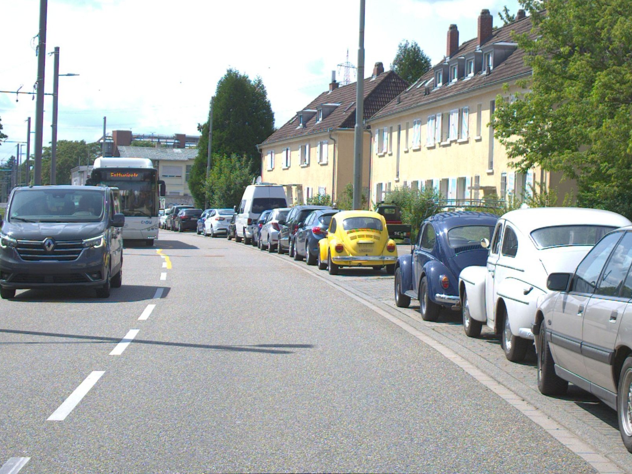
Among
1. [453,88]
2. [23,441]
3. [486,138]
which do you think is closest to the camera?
[23,441]

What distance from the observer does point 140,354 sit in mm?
14239

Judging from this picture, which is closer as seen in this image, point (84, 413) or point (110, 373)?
point (84, 413)

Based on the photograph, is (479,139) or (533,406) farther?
(479,139)

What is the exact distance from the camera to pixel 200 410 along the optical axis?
1028cm

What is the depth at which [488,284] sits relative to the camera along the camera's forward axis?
1525 centimetres

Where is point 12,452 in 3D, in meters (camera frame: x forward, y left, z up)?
(8.52, 1.91, -1.35)

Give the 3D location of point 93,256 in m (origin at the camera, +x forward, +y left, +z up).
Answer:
(22.83, 3.76, -0.33)

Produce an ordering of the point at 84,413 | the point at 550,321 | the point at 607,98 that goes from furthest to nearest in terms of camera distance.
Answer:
the point at 607,98 → the point at 550,321 → the point at 84,413

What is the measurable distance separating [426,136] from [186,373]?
5379 cm

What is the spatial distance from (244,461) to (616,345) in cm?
249

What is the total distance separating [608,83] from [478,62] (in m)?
20.9

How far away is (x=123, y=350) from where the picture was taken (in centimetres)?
1462

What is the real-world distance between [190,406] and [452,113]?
2001 inches

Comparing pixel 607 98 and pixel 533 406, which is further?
pixel 607 98

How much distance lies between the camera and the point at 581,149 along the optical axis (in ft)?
125

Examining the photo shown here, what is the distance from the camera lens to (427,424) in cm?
981

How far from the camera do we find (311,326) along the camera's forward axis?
58.1ft

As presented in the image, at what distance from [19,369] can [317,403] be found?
140 inches

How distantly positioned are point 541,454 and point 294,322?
32.7 ft

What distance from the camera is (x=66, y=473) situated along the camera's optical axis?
312 inches

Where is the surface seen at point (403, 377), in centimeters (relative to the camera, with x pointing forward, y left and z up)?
(1247, -81, -128)

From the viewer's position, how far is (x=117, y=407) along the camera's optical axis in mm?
10583
